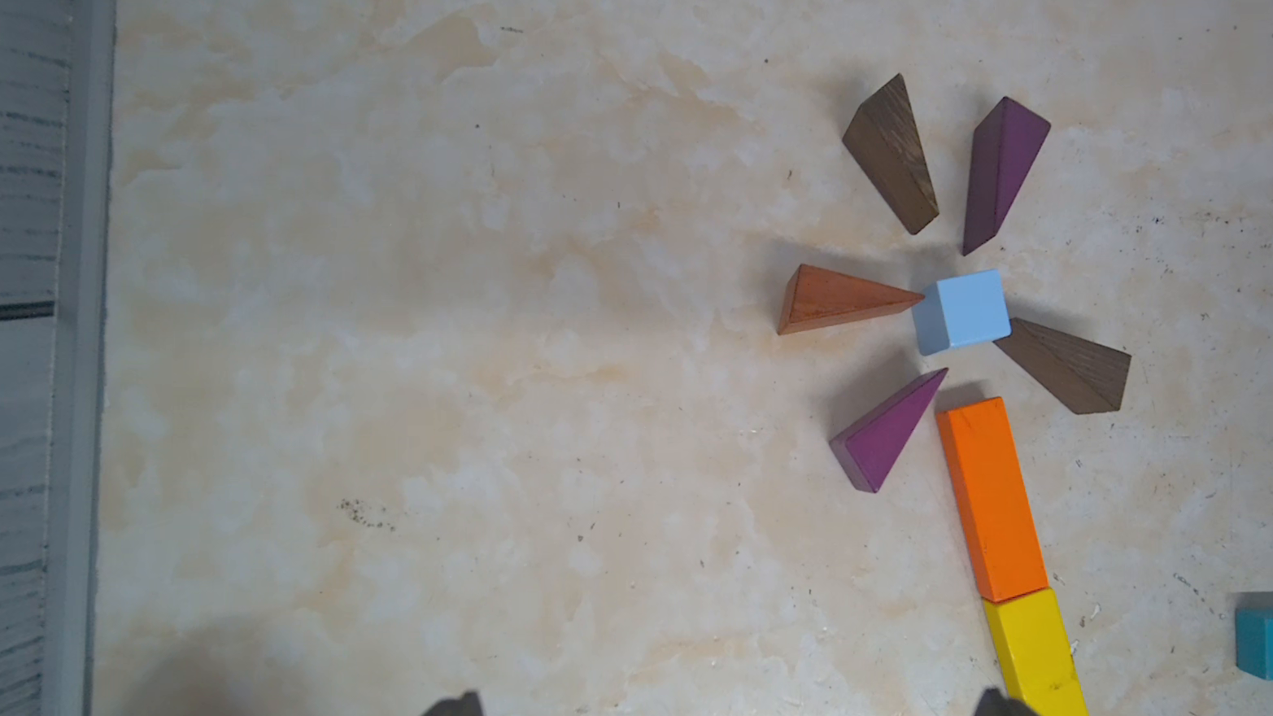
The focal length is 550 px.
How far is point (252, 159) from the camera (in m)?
0.253
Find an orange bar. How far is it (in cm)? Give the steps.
Location: (978, 436)
Edge pixels: (959, 509), (1026, 493)
Apparent size = sqrt((1026 - 959)**2 + (509 - 493)**2) = 69 px
Real size ~ 3.2 cm
Distance = focal length * real size / apparent size = 550 * 3.2 / 69 = 25.5 cm
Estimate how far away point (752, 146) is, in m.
0.271
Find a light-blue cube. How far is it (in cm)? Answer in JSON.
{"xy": [962, 314], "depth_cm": 24.6}
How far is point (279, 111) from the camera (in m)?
0.255
